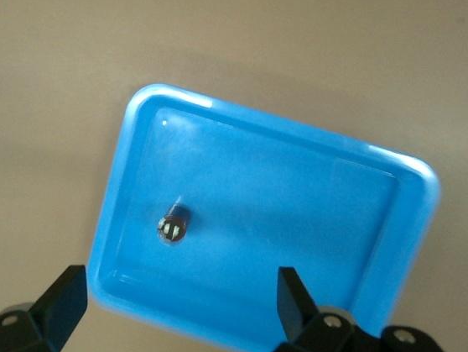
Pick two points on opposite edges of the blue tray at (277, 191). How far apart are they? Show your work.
Actual span ≈ 33.3 cm
Opposite edges: (107, 189), (405, 277)
Span in pixels = √((405 − 107)² + (277 − 189)²) = 311 px
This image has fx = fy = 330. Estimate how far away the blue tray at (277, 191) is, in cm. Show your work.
Depth = focal length × actual span / span in pixels = 330 × 33.3 / 311 = 35.3 cm
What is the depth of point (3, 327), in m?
0.10
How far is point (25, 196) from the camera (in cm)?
39.6
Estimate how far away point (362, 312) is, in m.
0.36
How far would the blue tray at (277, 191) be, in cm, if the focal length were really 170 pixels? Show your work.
Depth = focal length × actual span / span in pixels = 170 × 33.3 / 311 = 18.2 cm
